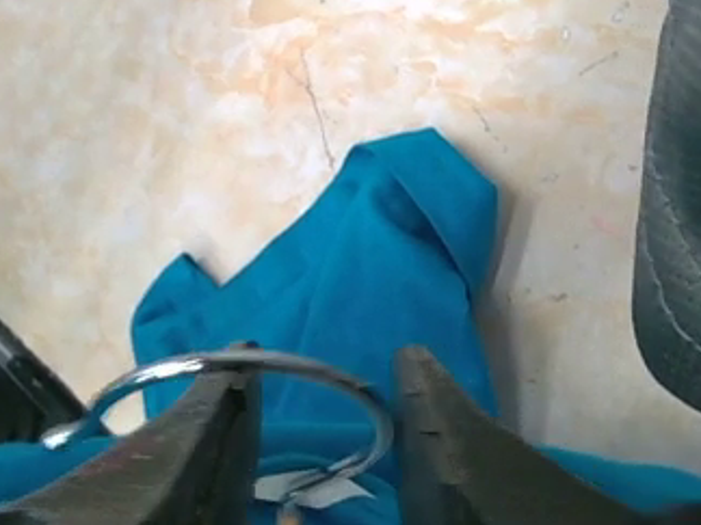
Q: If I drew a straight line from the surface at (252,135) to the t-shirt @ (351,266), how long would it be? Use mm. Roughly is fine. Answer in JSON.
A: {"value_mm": 117}
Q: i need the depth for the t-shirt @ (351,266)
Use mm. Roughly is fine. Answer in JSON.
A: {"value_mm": 378}
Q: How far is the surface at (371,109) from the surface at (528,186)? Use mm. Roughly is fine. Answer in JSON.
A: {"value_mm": 93}
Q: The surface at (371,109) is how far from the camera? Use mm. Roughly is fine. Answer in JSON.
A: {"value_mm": 425}
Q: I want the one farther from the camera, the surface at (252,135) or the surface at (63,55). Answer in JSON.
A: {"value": "surface at (63,55)"}
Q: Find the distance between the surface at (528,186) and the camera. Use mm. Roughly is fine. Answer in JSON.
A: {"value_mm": 382}
